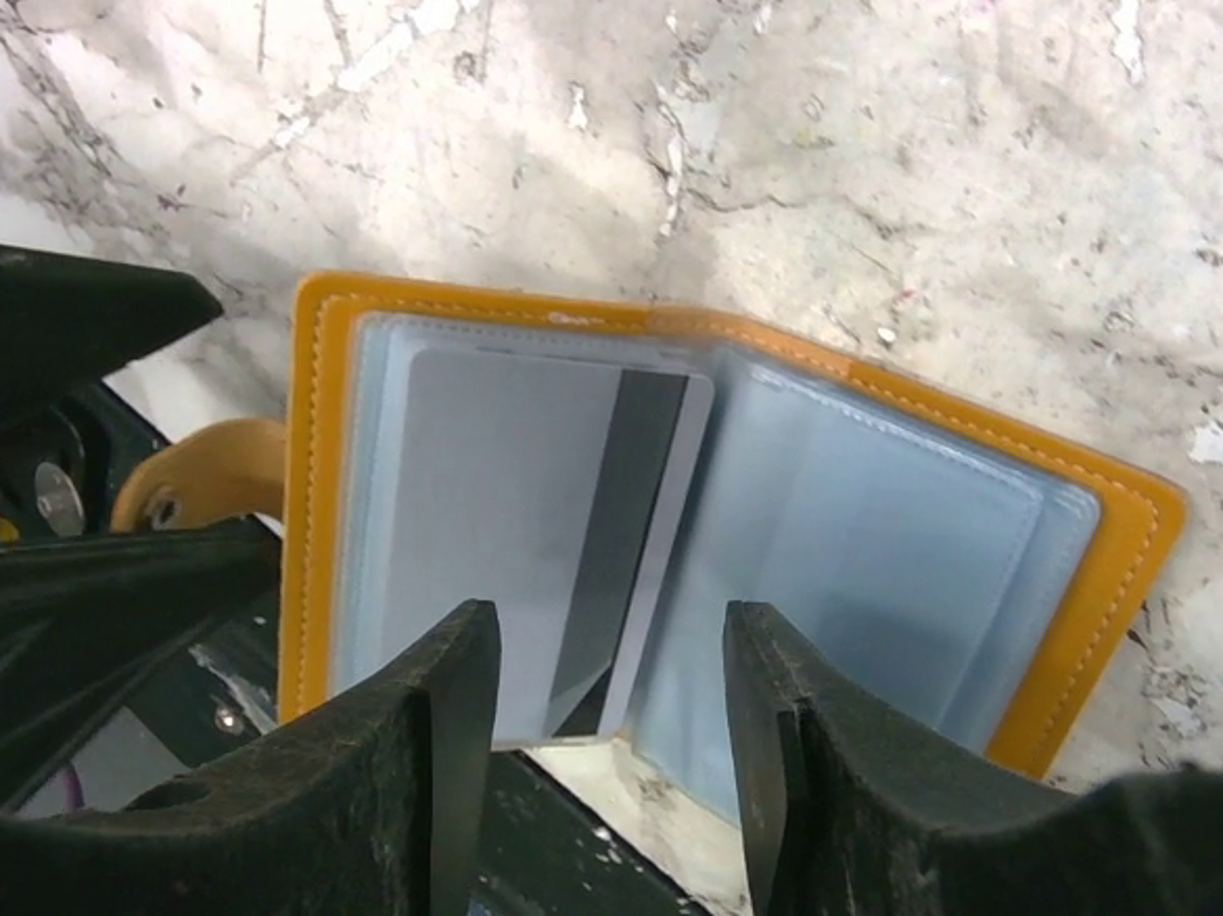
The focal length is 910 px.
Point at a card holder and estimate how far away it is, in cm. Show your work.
Pixel: (607, 465)
Edges: (288, 467), (1113, 650)
Size in the image = √((1113 - 288)² + (650 - 467)²) = 845 px
Real size ≈ 13.9 cm
Depth = focal length × real size / size in the image = 910 × 13.9 / 845 = 15.0 cm
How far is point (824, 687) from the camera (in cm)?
10.2
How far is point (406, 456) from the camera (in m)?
0.146
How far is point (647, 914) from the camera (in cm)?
23.3
